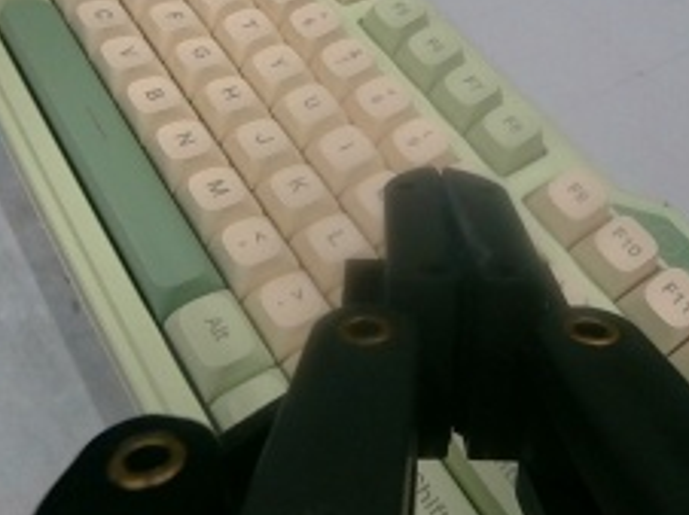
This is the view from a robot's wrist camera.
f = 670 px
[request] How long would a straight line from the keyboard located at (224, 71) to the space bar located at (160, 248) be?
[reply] That's roughly 0.064 meters.
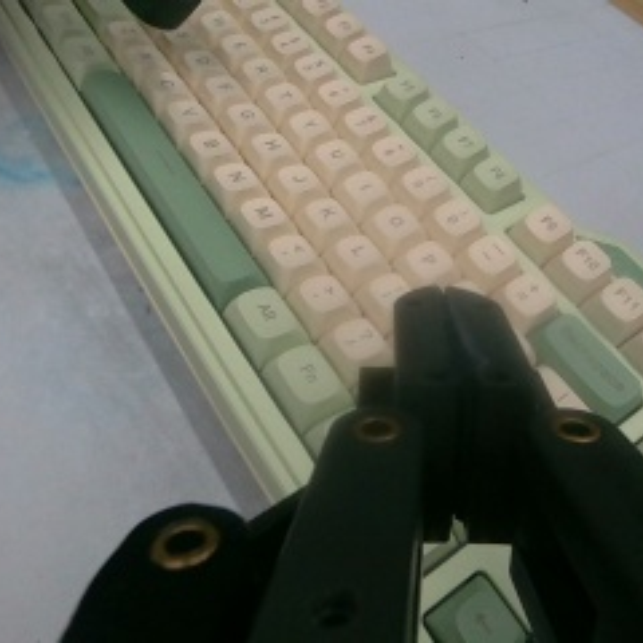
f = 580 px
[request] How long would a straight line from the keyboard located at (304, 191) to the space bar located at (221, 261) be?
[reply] That's roughly 0.041 meters.
